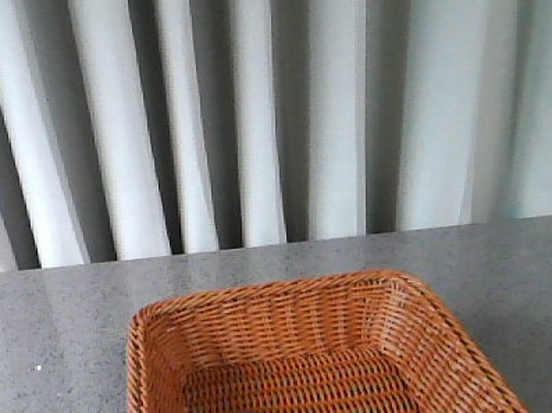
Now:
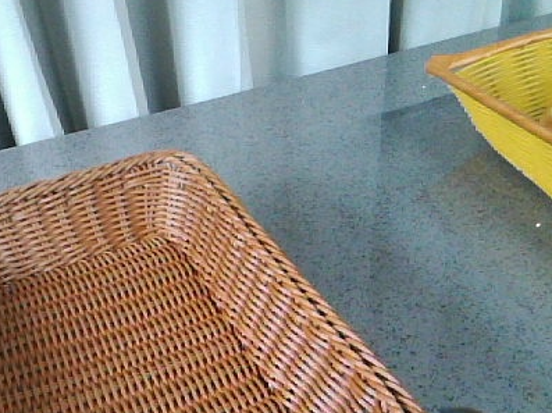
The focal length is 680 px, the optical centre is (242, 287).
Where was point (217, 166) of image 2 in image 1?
[435, 290]
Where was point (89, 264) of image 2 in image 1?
[305, 362]
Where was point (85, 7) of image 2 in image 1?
[330, 138]
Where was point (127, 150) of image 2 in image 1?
[345, 264]
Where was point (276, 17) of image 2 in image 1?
[503, 162]
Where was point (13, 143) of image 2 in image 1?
[241, 245]
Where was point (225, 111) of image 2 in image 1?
[441, 242]
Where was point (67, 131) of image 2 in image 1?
[290, 240]
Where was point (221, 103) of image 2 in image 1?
[438, 234]
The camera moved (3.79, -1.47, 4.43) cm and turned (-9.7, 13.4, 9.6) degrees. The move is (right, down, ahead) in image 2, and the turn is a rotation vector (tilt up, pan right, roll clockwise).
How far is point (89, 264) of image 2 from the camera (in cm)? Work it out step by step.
Same point in image 1: (305, 362)
Lens distortion: small
Corrected for the turn = (305, 362) rotated by (9.7, -13.4, -9.6) degrees = (148, 248)
Parallax in x = 148 - 89 = 59 px
Pixels from centre = 148 - 242 = -94 px
Depth = (focal length * move right - pixels from centre * move ahead) / parallax = (680 * 3.79 - (-94) * 4.43) / 59 = (2577.2 - (-416.42)) / 59 = 2993.62 / 59 = 50.7 cm
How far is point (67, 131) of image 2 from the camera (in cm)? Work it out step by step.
Same point in image 1: (290, 240)
Lens distortion: small
Corrected for the turn = (290, 240) rotated by (9.7, -13.4, -9.6) degrees = (110, 126)
Parallax in x = 110 - 67 = 43 px
Pixels from centre = 110 - 242 = -132 px
Depth = (focal length * move right - pixels from centre * move ahead) / parallax = (680 * 3.79 - (-132) * 4.43) / 43 = (2577.2 - (-584.76)) / 43 = 3161.96 / 43 = 73.5 cm
